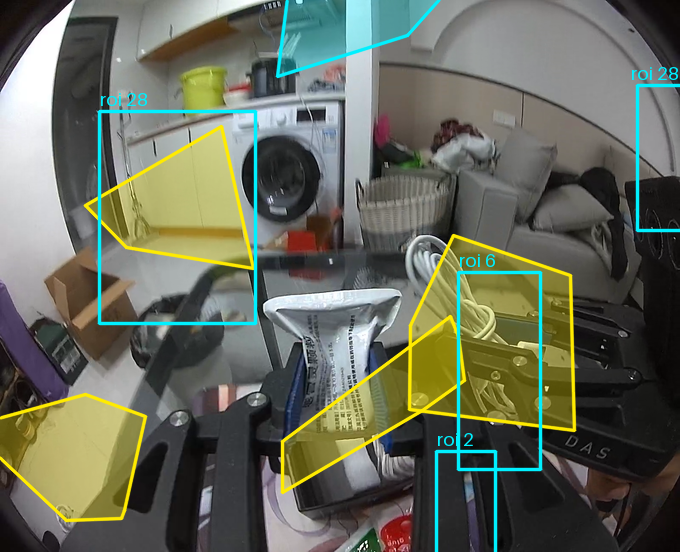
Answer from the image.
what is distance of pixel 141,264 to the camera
140.4 cm
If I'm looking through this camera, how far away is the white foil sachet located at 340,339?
12.2 cm
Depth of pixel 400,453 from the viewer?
6.5 cm
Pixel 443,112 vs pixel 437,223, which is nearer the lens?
pixel 437,223
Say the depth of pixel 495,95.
119.2 cm
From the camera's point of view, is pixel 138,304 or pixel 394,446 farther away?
pixel 138,304
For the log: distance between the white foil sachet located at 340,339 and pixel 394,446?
6.3 cm
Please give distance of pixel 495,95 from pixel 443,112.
43.8 cm
